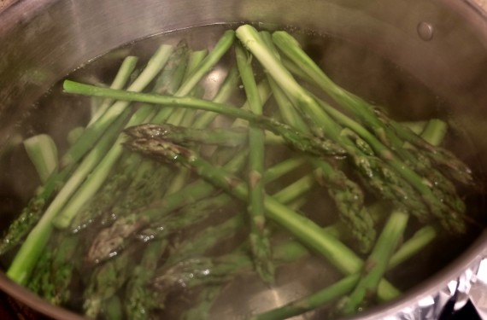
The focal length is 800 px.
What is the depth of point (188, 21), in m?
0.571
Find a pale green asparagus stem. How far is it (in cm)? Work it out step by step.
Location: (255, 172)
Edges: (240, 46), (266, 282)
Size in pixels = √((266 − 240)² + (282 − 46)²) = 237 px
Actual size ≈ 12.9 cm
Distance from the camera = focal length × actual size ÷ size in pixels = 800 × 12.9 ÷ 237 = 43.5 cm
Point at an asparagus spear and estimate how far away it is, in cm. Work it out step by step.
Location: (218, 108)
Edges: (67, 80), (343, 152)
Size in pixels = √((343 − 67)² + (152 − 80)²) = 285 px
Actual size ≈ 16.7 cm
Distance from the camera = focal length × actual size ÷ size in pixels = 800 × 16.7 ÷ 285 = 46.9 cm
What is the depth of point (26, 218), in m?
0.442
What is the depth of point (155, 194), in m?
0.449
